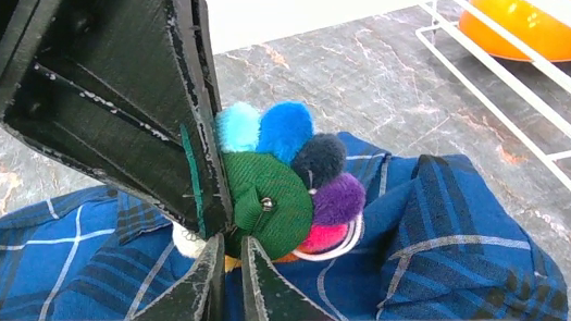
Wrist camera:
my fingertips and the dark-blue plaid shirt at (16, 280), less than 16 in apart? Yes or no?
yes

